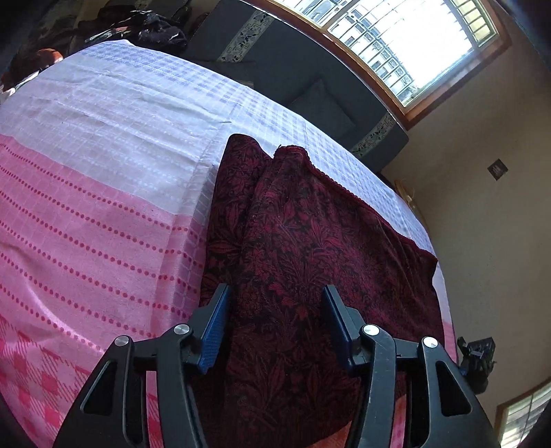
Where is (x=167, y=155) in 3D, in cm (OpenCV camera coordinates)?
(-10.9, -7.8, 18.2)

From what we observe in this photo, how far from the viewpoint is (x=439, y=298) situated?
521 millimetres

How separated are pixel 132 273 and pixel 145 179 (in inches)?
3.33

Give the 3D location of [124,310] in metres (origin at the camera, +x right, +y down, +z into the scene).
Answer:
(-0.097, 0.049, 0.104)

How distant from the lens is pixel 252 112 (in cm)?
33.2

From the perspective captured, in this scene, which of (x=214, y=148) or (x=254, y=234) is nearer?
(x=254, y=234)

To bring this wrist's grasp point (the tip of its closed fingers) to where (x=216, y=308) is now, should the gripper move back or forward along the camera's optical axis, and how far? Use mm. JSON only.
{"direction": "back", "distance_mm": 40}

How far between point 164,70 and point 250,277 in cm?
39.0

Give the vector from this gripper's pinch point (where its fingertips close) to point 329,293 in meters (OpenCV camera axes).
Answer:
(0.029, -0.003, -0.024)

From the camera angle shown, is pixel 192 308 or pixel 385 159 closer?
pixel 192 308

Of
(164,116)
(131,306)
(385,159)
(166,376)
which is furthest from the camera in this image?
(385,159)

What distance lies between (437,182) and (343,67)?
153.2cm

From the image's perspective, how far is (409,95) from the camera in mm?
1233

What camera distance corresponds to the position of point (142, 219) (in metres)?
0.140

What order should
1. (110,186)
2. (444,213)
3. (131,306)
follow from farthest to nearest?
(444,213) → (110,186) → (131,306)

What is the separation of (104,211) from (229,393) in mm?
148

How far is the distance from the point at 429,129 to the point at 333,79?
1044 millimetres

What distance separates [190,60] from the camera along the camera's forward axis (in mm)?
793

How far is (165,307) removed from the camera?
116 mm

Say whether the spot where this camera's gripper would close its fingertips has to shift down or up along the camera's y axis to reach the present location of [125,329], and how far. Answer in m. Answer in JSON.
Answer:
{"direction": "down", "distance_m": 0.026}

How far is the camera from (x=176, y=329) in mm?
72

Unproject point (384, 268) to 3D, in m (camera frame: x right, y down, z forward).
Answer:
(0.118, 0.039, 0.209)

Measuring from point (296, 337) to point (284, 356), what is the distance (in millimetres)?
14

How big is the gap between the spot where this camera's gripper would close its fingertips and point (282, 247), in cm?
2.7

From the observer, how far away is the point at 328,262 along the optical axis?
15.6 centimetres

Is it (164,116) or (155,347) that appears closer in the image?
(155,347)

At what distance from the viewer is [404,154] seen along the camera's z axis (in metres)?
1.531
